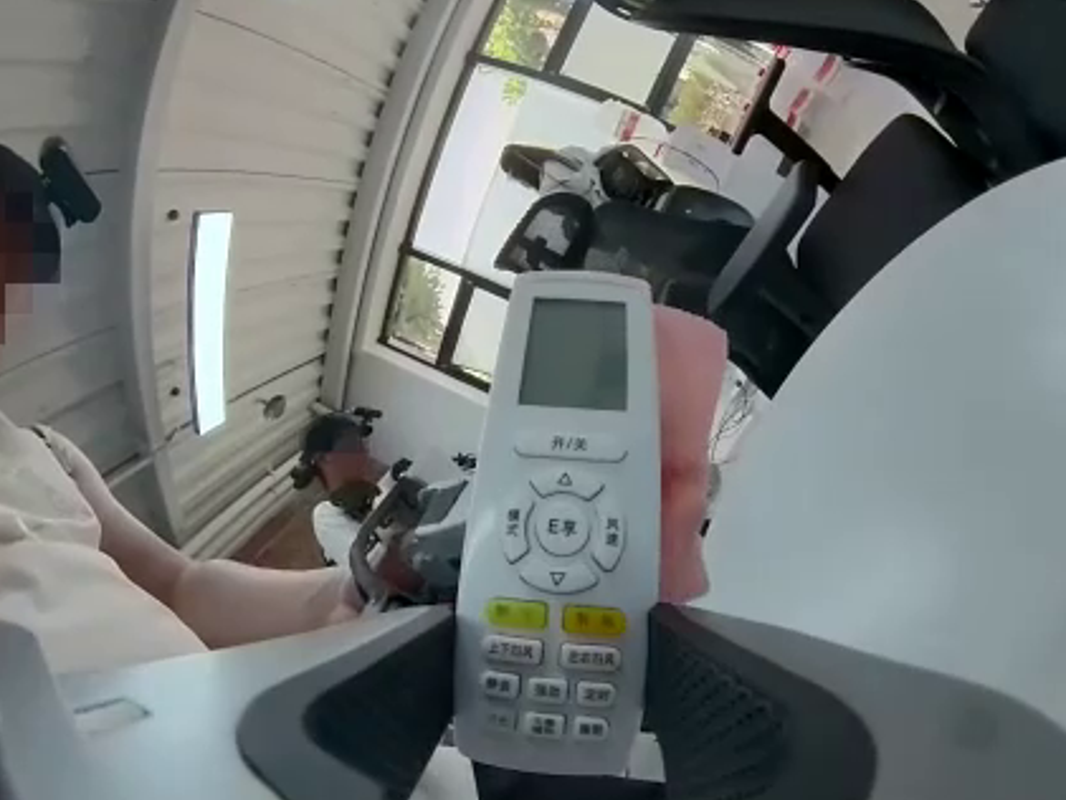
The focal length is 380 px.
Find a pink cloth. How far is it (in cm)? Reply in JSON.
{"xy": [692, 348], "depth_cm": 11.7}
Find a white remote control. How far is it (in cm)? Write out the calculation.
Position in the image: (563, 540)
Edge pixels: (469, 515), (656, 530)
Apparent size = sqrt((656 - 469)**2 + (530 - 515)**2) = 188 px
Physical size ~ 4.8 cm
Depth = focal length * physical size / apparent size = 380 * 4.8 / 188 = 9.7 cm
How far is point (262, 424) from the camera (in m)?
2.536
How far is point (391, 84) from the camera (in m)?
2.095
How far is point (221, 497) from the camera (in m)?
2.256
